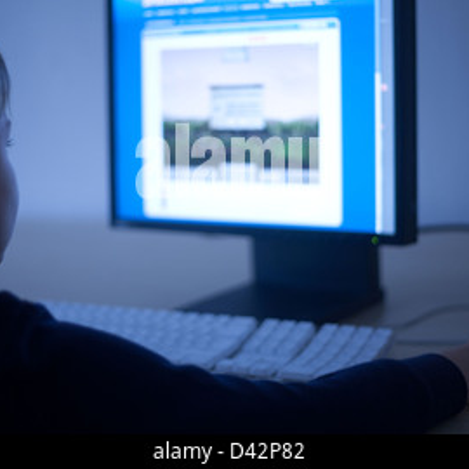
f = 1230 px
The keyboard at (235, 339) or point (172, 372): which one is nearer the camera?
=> point (172, 372)
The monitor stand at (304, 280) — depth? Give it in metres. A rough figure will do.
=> 1.7
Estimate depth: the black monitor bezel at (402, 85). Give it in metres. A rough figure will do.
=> 1.5
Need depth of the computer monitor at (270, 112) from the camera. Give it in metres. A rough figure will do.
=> 1.6
